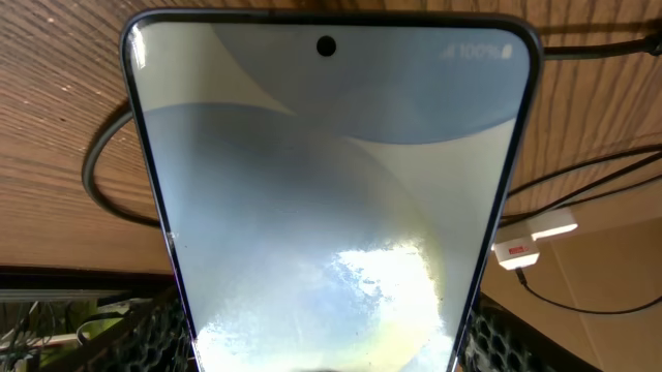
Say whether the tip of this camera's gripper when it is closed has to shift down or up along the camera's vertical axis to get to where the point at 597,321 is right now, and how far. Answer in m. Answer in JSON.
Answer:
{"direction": "down", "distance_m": 0.258}

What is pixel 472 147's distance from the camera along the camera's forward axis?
0.217 ft

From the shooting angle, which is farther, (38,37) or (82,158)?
(82,158)

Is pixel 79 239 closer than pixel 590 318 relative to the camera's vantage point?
Yes

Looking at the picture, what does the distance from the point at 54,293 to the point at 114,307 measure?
0.194 ft

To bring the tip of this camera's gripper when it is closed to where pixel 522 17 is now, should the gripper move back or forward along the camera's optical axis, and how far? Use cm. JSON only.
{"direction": "forward", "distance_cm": 2.1}

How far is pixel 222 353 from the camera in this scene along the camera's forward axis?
9.3 centimetres

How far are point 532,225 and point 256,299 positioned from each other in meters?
0.458

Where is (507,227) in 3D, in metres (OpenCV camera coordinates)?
(0.238, 0.056, 0.454)

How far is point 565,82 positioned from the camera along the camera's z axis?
0.521ft

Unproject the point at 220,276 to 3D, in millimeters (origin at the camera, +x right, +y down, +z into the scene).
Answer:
(-27, 22, 82)

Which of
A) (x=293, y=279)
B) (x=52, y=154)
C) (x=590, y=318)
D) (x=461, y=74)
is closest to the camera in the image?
(x=461, y=74)

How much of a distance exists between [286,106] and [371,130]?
0.017 m

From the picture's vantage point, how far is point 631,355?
679 mm

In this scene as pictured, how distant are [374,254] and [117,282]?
1.282 ft

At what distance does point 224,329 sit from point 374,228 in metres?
0.050

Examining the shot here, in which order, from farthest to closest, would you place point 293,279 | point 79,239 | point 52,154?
point 79,239 → point 52,154 → point 293,279

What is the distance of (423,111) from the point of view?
6.3cm

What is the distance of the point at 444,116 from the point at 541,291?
0.890 m

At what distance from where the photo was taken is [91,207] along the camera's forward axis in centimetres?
19.9

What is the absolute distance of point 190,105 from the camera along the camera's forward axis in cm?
6.3

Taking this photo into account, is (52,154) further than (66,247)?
No

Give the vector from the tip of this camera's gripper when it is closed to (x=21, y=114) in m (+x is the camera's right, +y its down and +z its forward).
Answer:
(-0.110, -0.060, 0.024)

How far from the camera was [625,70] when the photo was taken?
15.9 centimetres

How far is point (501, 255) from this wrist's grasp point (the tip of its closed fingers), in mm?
421

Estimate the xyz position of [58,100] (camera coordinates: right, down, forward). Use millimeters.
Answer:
(-96, -30, 116)

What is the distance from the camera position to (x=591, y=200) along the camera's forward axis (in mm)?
427
